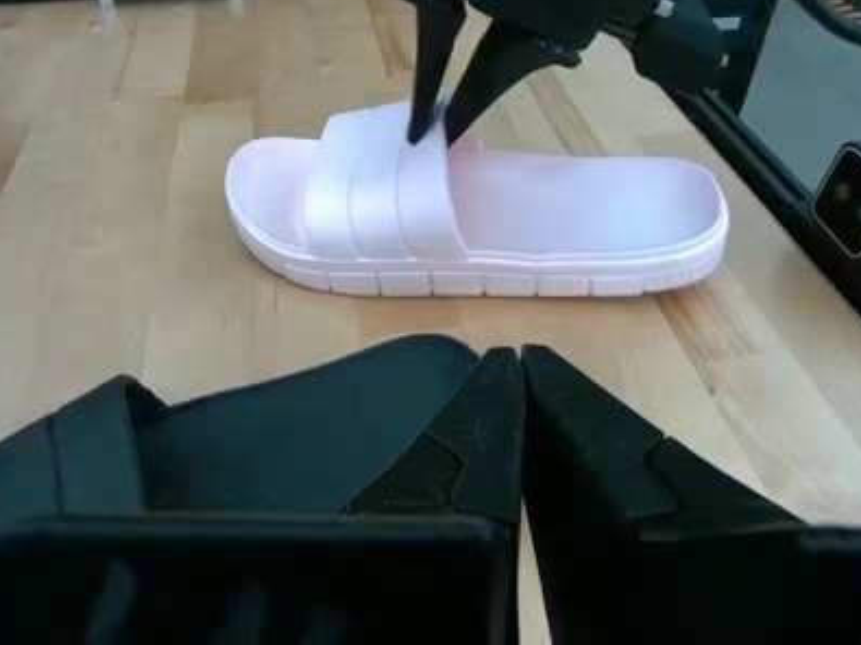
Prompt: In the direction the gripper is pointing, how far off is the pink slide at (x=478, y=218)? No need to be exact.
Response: Looks like 9 in.

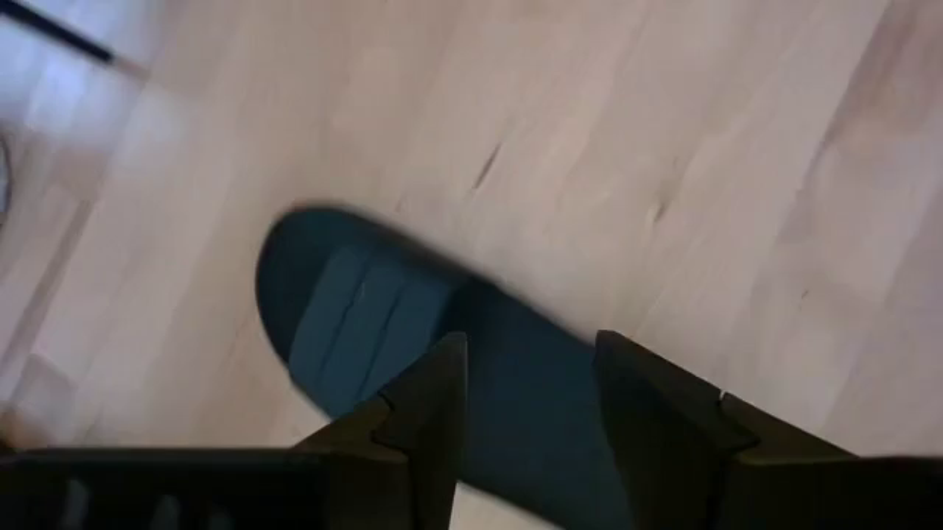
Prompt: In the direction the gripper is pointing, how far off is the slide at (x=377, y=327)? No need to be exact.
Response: Looks like 3 in.

